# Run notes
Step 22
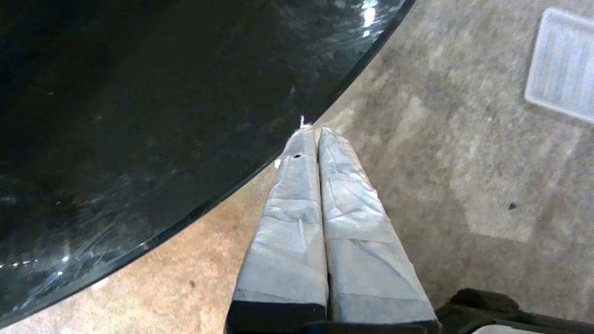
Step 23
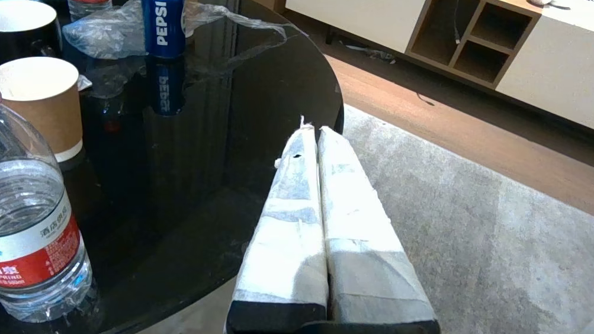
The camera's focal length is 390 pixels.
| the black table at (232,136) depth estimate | 51.0 centimeters |
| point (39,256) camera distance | 24.2 centimeters |
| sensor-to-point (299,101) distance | 60.1 centimeters |
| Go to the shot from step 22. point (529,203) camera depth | 68.2 centimeters |
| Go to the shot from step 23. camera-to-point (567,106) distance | 145.5 centimeters |
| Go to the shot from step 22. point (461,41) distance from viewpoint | 70.1 centimeters |
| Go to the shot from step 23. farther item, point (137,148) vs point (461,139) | point (461,139) |
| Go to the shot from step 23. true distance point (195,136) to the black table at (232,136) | 4.9 centimeters |
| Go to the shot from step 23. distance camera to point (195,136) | 49.5 centimeters |
